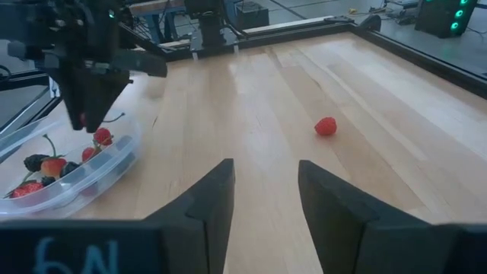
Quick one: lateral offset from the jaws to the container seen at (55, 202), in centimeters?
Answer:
Left 19.7 centimeters.
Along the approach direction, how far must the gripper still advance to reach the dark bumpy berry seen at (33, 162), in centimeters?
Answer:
Approx. 19.3 centimeters.
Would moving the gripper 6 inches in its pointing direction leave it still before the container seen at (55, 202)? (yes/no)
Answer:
No.
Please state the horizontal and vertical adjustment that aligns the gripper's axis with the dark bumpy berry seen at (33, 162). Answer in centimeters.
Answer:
Left 28.7 centimeters, down 8.8 centimeters.
